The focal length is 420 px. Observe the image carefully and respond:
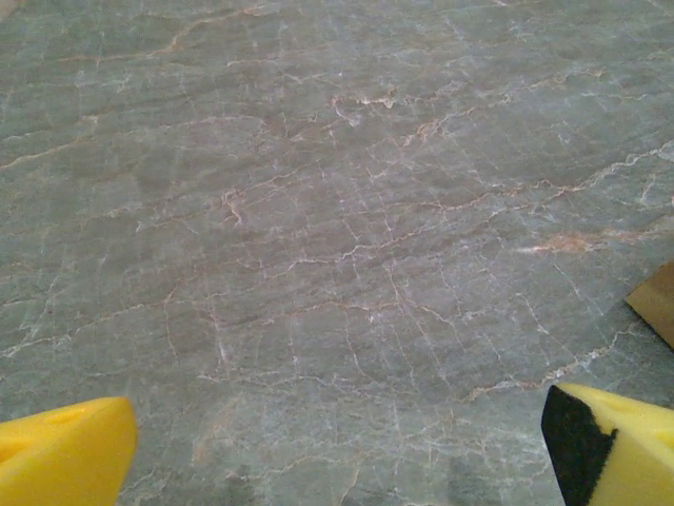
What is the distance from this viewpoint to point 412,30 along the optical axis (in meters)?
0.279

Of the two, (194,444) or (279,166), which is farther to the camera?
(279,166)

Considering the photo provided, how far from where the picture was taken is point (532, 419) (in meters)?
0.143

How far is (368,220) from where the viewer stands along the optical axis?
19.4 cm

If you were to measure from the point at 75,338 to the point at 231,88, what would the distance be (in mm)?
168

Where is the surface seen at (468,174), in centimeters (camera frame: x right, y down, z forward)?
(6.8, -4.0, 20.6)

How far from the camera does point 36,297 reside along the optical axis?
181 mm

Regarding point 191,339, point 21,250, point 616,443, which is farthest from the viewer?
point 21,250

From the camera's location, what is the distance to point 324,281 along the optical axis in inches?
6.98

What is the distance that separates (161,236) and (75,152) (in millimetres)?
88

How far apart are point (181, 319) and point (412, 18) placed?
25.4 cm

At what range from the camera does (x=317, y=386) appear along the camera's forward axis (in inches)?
6.04

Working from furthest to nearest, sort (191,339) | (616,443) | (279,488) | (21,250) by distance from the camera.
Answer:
(21,250) → (191,339) → (279,488) → (616,443)

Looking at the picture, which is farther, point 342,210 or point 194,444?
point 342,210

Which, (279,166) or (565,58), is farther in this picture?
(565,58)

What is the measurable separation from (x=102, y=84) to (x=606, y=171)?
0.298 meters

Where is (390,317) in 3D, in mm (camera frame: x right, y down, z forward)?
(23, 26, 167)

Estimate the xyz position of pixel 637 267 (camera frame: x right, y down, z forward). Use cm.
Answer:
(12.9, 0.6, 17.3)

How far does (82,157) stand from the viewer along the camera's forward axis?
229 mm

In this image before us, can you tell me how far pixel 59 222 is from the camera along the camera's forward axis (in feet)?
0.669

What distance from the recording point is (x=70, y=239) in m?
0.198

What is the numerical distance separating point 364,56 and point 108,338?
0.220m

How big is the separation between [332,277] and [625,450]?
0.122 metres
